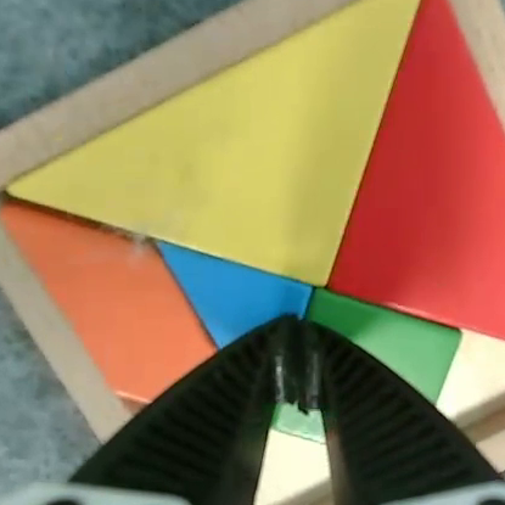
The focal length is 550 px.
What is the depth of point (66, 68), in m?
0.12
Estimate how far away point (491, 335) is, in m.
0.12
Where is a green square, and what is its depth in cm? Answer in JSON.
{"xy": [419, 348], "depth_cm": 12.2}
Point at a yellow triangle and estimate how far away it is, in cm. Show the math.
Location: (242, 169)
Edges: (214, 75), (323, 283)
Apparent size = √((323 - 214)² + (283 - 75)²) = 235 px
Real size ≈ 4.8 cm
Distance = focal length × real size / apparent size = 550 × 4.8 / 235 = 11.2 cm
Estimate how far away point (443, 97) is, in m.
0.11
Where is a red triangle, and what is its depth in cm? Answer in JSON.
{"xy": [448, 245], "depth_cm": 11.9}
